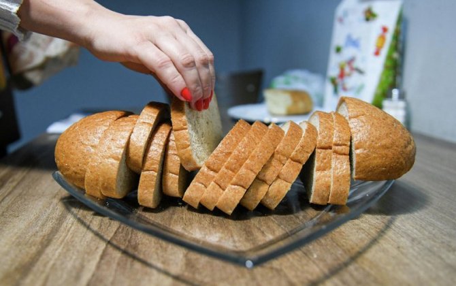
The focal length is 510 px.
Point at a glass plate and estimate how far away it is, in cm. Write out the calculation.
Pixel: (237, 226)
Opposite edges: (55, 180), (368, 207)
Apparent span = √((368 − 55)² + (207 − 180)²) = 314 px
Physical span ≈ 28.7 cm
Depth = focal length × physical span ÷ apparent span = 510 × 28.7 ÷ 314 = 46.6 cm
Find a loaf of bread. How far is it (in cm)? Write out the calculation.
Pixel: (232, 157)
Opposite edges: (55, 157), (414, 152)
Apparent span = √((414 − 55)² + (157 − 152)²) = 359 px
Physical span ≈ 35.0 cm
Depth = focal length × physical span ÷ apparent span = 510 × 35.0 ÷ 359 = 49.7 cm
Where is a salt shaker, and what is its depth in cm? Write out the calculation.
Pixel: (396, 105)
Opposite edges: (391, 89), (405, 126)
Apparent span = √((405 − 391)² + (126 − 89)²) = 40 px
Physical span ≈ 6.6 cm
Depth = focal length × physical span ÷ apparent span = 510 × 6.6 ÷ 40 = 84.2 cm
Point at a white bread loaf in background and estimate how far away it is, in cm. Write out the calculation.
Pixel: (288, 101)
Opposite edges: (265, 99), (313, 105)
Apparent span = √((313 − 265)² + (105 − 99)²) = 48 px
Physical span ≈ 9.0 cm
Depth = focal length × physical span ÷ apparent span = 510 × 9.0 ÷ 48 = 95.6 cm
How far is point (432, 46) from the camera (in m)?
0.79
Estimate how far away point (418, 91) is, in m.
0.84
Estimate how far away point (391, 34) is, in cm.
85.4
